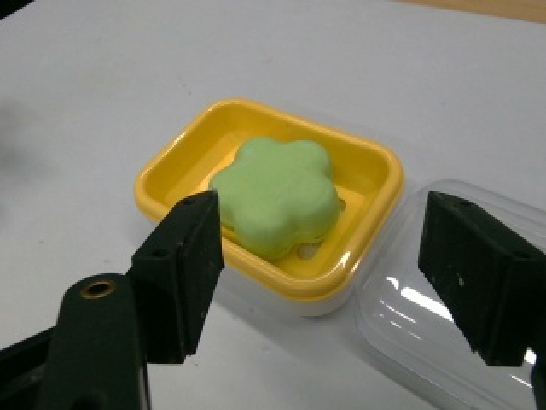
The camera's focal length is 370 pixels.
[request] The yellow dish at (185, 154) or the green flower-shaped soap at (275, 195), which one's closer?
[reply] Pretty sure it's the green flower-shaped soap.
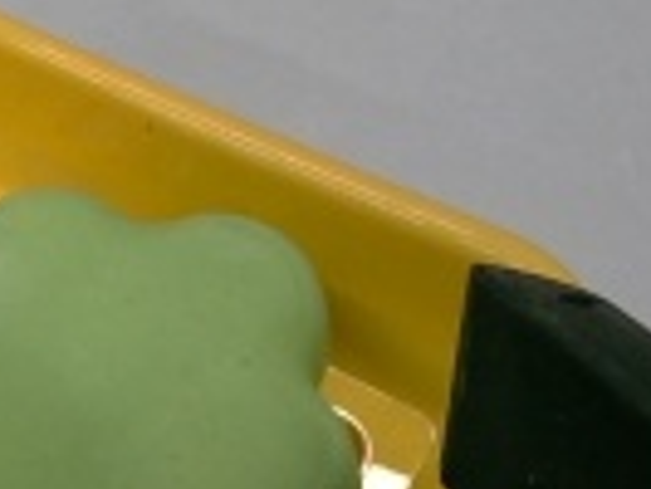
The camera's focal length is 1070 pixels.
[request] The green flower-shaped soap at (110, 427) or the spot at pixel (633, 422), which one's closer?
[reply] Pretty sure it's the spot at pixel (633, 422).
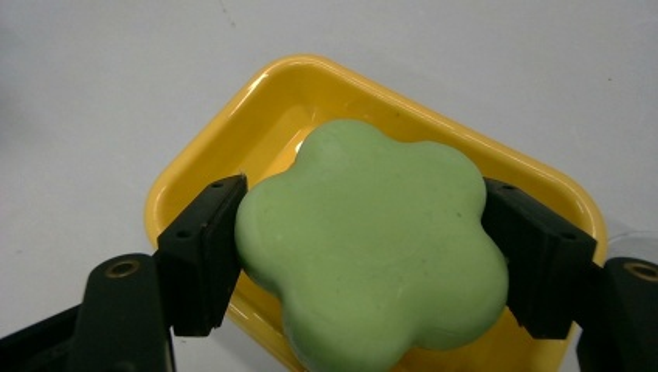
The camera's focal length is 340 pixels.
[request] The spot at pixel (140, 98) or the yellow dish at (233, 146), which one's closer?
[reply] Pretty sure it's the yellow dish at (233, 146).
